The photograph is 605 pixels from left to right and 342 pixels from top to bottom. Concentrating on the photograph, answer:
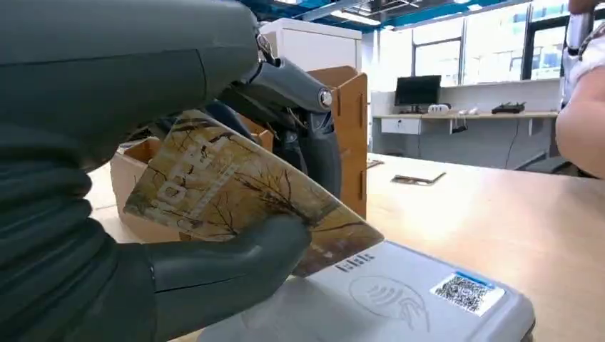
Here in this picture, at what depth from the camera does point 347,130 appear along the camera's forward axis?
256 millimetres

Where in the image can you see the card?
(236, 200)

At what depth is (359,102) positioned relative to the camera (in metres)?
0.262

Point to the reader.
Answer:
[399,303]
